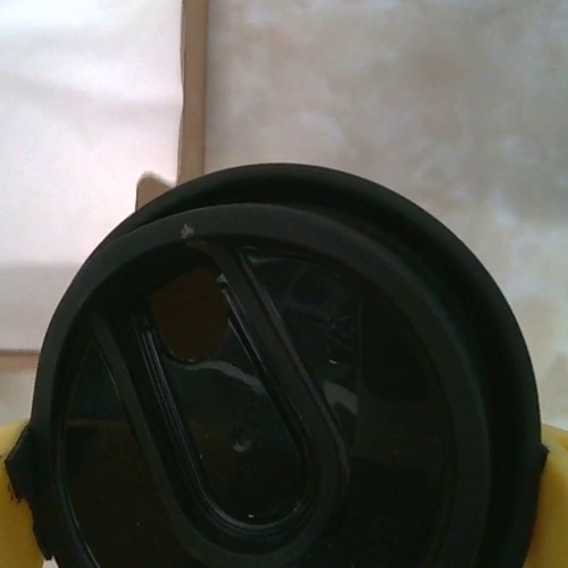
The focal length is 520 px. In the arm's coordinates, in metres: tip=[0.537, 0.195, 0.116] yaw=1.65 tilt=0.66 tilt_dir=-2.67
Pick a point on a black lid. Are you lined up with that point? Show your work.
Black lid: at (286, 396)
Spot straight below the gripper: (276, 452)
Gap right in the picture: about 0.007 m
Gap up in the picture: about 0.012 m
Picture right, in the arm's axes = (cos(yaw), sin(yaw)) = (cos(1.65), sin(1.65)) = (-0.079, 0.997)
Picture up, in the arm's axes = (-sin(yaw), cos(yaw)) = (-0.997, -0.079)
Move = gap right * picture right + gap up * picture up = 0.007 * (-0.079, 0.997) + 0.012 * (-0.997, -0.079) = (-0.013, 0.006) m
Target = tip + move = (0.537, 0.195) + (-0.013, 0.006) = (0.524, 0.201) m
Distance to move = sqrt((-0.013)^2 + 0.006^2) = 0.014 m
Lined up (within 0.02 m)? 0.014 < 0.02, so yes
